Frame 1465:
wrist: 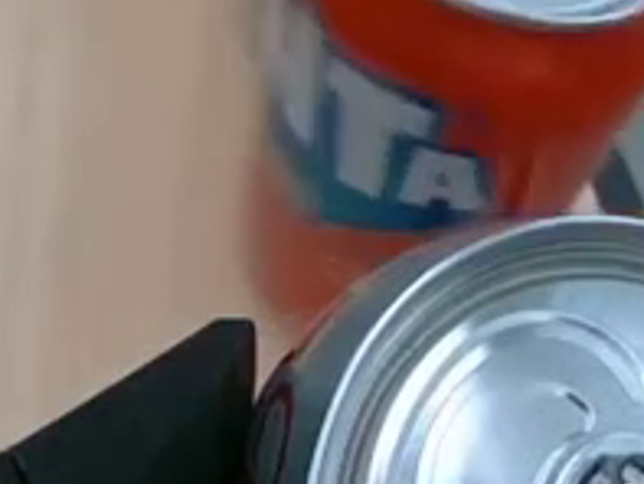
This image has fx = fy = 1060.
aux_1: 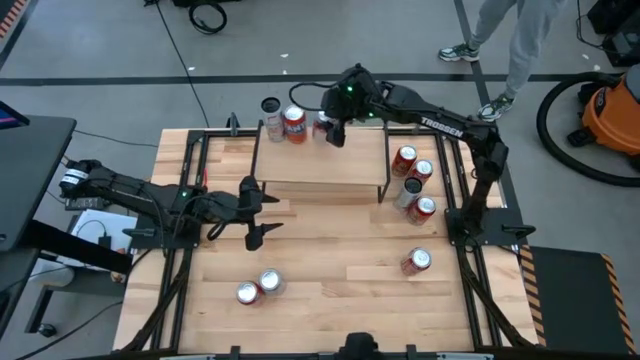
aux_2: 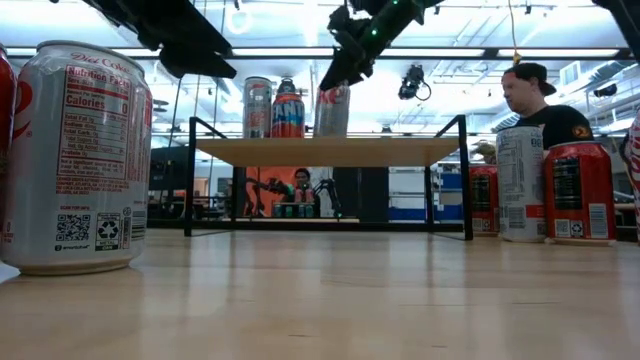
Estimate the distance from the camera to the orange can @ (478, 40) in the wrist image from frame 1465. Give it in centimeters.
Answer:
14.7 cm.
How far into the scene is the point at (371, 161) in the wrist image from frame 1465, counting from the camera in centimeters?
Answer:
16.8 cm.
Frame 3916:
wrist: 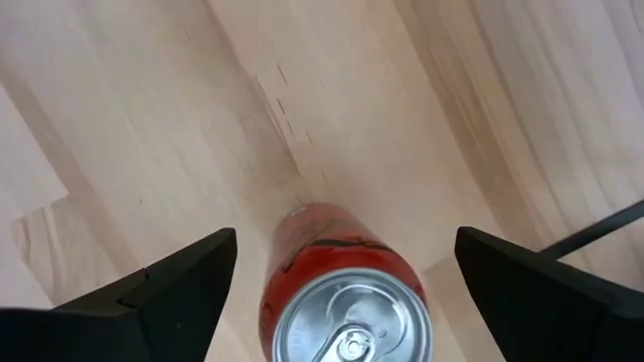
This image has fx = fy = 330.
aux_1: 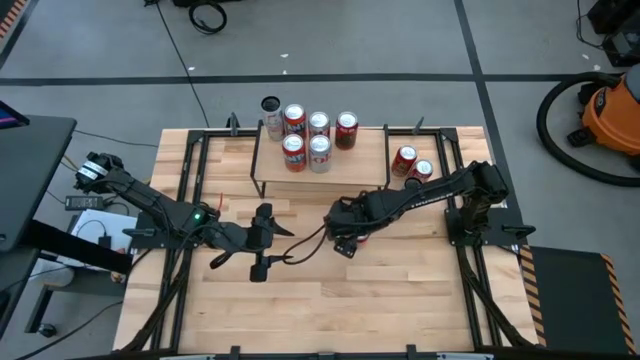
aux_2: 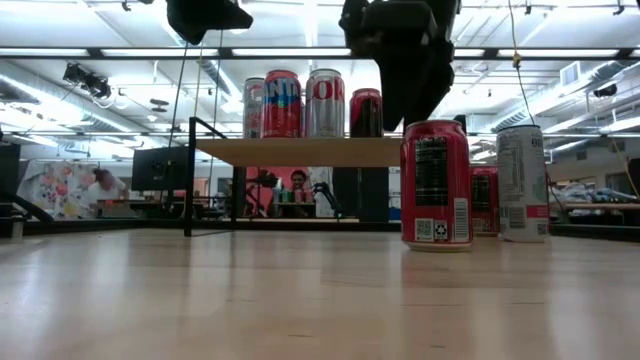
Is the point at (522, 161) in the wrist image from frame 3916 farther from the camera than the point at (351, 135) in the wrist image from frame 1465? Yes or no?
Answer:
Yes.
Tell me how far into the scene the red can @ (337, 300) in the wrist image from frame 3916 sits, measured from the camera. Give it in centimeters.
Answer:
10.7 cm.
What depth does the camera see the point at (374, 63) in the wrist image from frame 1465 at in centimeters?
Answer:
15.4 cm.
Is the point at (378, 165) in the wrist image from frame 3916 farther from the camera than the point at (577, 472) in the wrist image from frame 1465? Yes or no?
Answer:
Yes.
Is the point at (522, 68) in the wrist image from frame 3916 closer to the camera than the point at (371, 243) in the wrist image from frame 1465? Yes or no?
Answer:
No.
